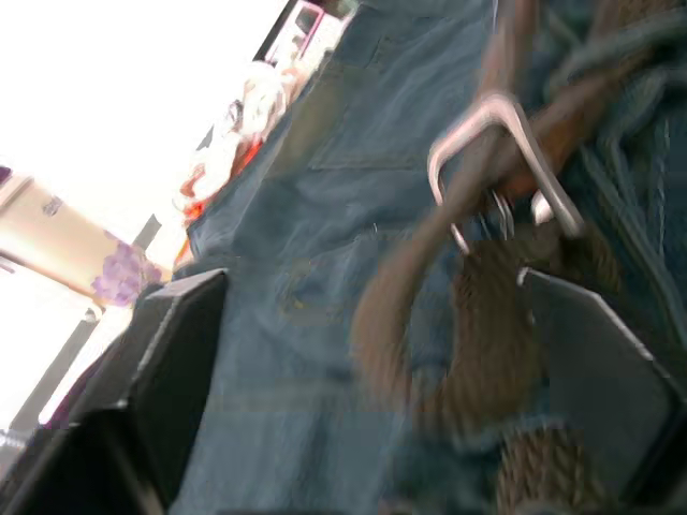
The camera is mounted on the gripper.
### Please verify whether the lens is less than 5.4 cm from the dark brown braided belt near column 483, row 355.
no

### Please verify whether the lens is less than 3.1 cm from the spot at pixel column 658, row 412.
no

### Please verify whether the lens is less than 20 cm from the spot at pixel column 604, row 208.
yes

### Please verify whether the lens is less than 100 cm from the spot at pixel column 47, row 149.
yes

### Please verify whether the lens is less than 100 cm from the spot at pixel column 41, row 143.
yes

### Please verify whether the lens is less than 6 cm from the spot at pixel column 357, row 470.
no

